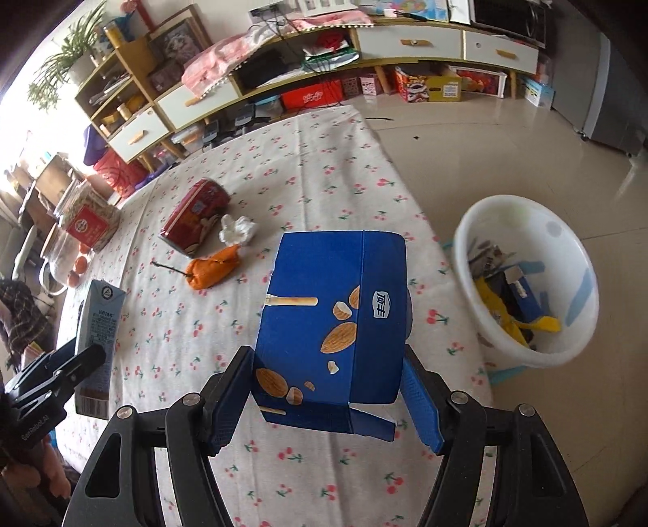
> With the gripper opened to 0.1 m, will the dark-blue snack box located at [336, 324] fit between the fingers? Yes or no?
Yes.
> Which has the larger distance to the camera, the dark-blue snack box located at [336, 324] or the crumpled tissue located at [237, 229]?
crumpled tissue
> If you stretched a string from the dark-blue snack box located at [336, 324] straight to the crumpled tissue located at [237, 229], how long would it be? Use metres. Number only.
0.177
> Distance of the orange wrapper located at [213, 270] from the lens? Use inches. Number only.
8.8
